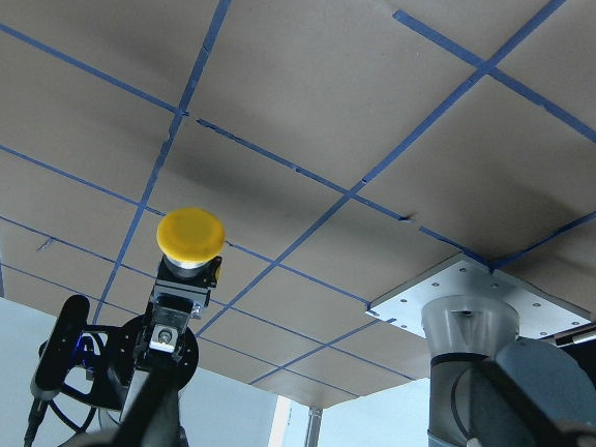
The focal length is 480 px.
Along the approach axis only, how far from the fingertips to the yellow button in mm?
Answer: 292 millimeters
Sideways distance, fingertips to the yellow button in mm?
Answer: 102 millimeters left
